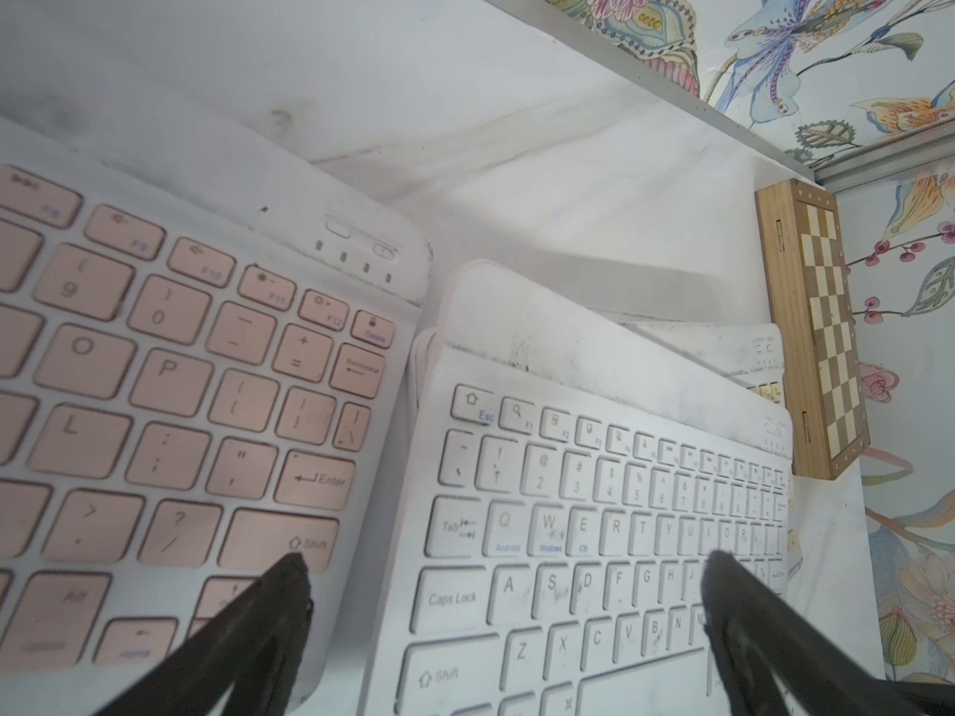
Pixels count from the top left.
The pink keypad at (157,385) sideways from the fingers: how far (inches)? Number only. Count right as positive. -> -3.6
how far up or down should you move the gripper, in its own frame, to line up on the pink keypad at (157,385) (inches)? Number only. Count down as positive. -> -1.3
